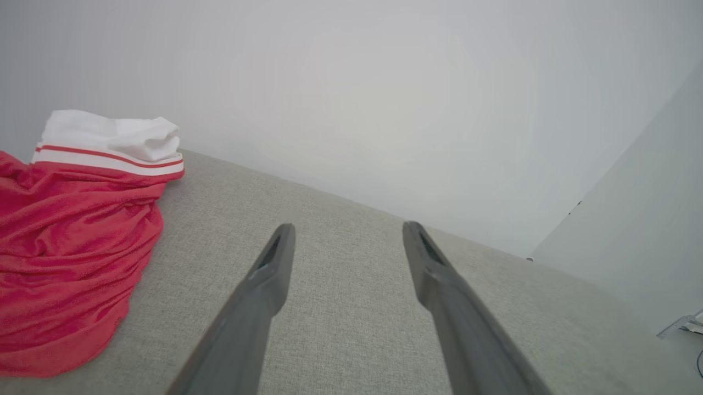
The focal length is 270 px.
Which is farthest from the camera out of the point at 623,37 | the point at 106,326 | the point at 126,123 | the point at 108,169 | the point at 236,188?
the point at 623,37

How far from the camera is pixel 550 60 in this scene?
0.510 m

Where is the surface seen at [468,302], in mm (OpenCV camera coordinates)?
(29, 27, 66)

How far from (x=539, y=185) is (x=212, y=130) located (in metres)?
0.781

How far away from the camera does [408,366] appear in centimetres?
23.5

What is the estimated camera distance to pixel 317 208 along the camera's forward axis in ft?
1.307

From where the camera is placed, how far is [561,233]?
74.5 centimetres

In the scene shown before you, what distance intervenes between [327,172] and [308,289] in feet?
1.263

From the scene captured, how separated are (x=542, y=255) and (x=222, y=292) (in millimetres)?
888

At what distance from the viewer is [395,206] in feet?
2.220

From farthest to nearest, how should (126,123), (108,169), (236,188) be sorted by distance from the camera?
(236,188)
(126,123)
(108,169)

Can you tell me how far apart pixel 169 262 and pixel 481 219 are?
69.6cm

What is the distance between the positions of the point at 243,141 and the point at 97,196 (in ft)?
1.275

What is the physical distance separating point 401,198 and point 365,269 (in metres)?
0.375

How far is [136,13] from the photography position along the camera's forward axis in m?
0.455

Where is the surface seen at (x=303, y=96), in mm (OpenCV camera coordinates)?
(-90, -190, 534)

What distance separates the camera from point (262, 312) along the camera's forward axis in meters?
0.073

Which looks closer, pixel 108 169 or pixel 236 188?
pixel 108 169

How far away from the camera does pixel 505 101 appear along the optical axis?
550mm

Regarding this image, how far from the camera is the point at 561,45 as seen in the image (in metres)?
0.496

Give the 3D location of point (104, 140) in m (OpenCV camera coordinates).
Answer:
(-0.227, -0.048, 0.241)

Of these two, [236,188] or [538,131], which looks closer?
[236,188]

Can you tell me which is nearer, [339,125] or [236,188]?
[236,188]
